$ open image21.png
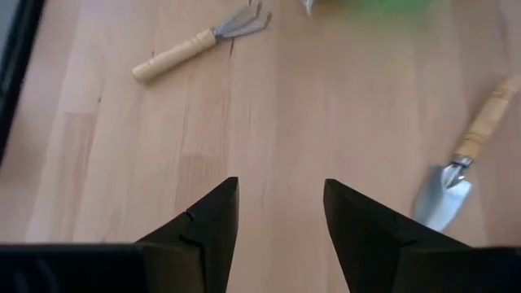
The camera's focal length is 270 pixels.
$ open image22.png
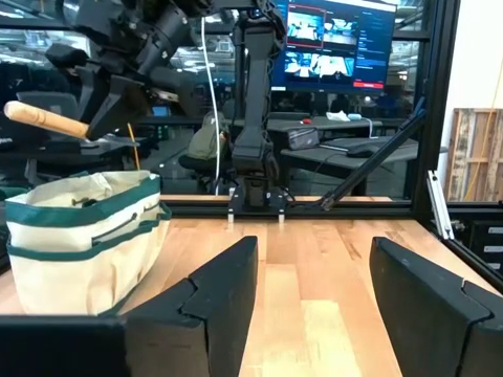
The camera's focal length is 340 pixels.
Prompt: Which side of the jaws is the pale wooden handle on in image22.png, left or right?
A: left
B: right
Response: A

